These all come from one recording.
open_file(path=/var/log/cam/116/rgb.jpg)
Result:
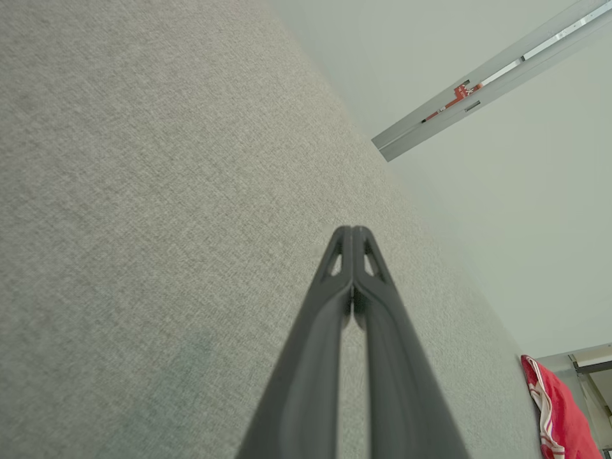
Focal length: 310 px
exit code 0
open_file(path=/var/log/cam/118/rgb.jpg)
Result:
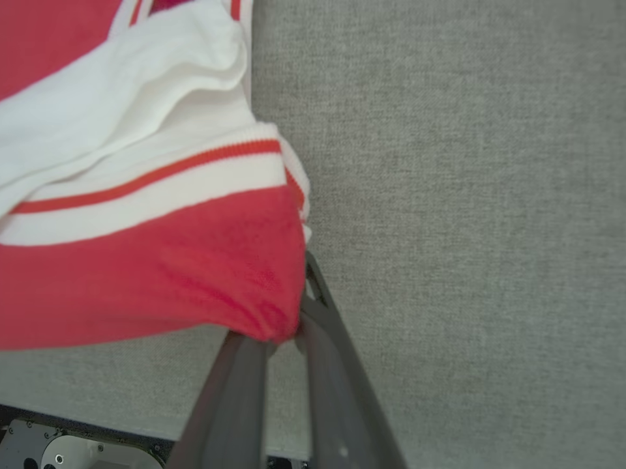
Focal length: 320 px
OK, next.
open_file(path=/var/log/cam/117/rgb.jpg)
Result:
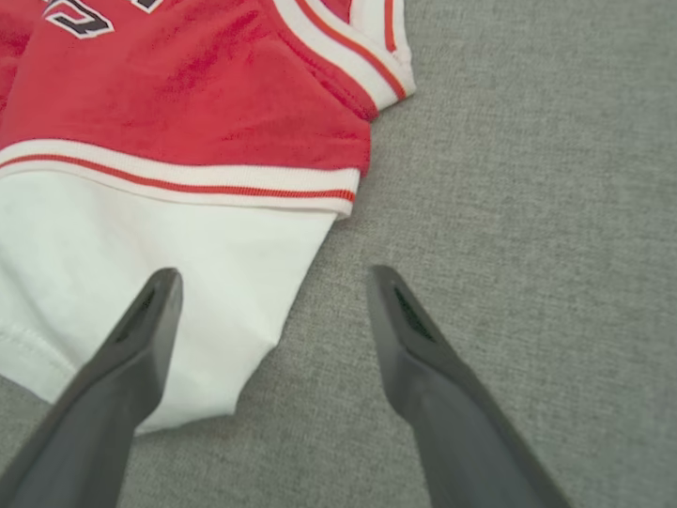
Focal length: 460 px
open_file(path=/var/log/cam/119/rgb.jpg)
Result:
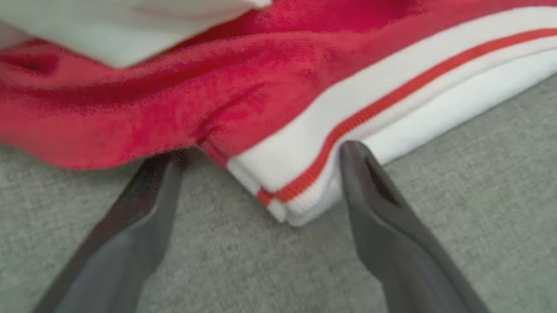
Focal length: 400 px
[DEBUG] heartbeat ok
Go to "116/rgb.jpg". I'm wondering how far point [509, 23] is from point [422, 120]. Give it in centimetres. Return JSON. {"estimate_cm": 24.1}
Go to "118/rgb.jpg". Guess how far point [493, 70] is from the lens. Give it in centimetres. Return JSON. {"estimate_cm": 11.9}
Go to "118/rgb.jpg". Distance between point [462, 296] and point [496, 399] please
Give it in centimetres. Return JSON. {"estimate_cm": 4.0}
